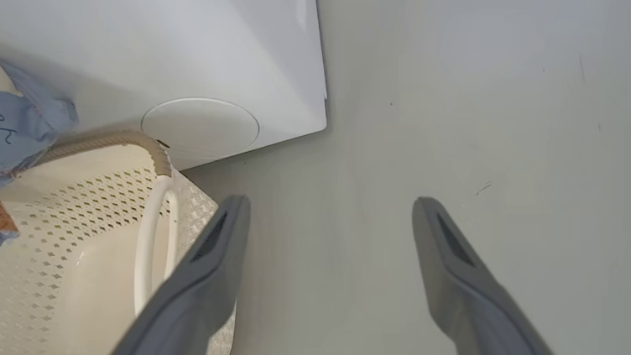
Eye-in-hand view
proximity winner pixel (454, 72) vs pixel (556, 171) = Pixel (556, 171).
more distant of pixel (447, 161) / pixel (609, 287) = Pixel (447, 161).
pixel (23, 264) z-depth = 18 inches.
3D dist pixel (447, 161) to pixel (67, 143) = 14 inches.
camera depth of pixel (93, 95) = 13 inches.
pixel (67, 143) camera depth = 15 inches.
